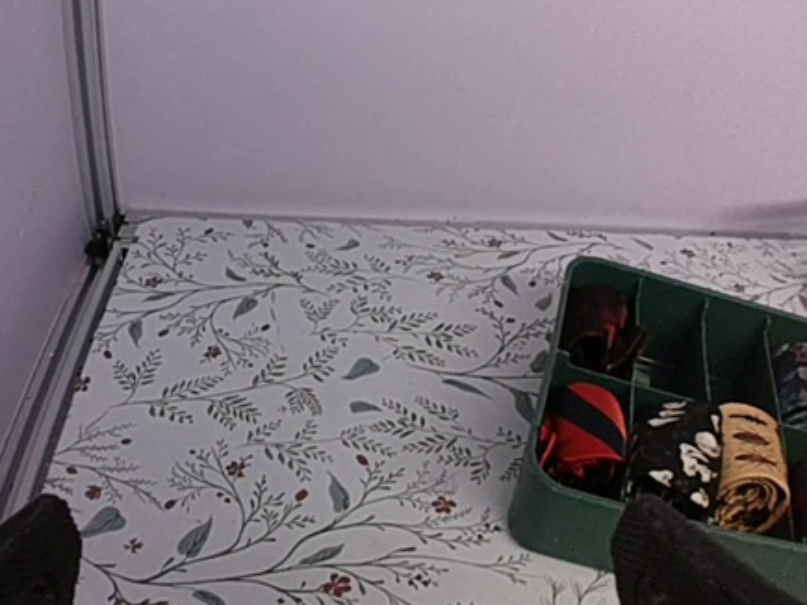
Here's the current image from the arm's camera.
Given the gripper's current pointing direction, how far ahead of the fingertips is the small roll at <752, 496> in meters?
0.145

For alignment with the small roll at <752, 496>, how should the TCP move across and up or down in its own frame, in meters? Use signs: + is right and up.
[0.251, -0.201]

